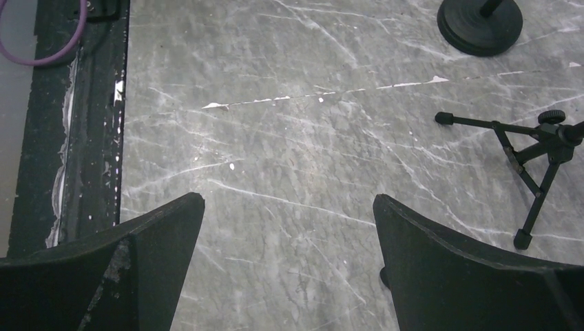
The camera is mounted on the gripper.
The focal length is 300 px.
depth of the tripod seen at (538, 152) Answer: 31.7 cm
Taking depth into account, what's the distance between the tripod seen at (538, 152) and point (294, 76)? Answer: 29.5 cm
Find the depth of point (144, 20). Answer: 42.8 cm
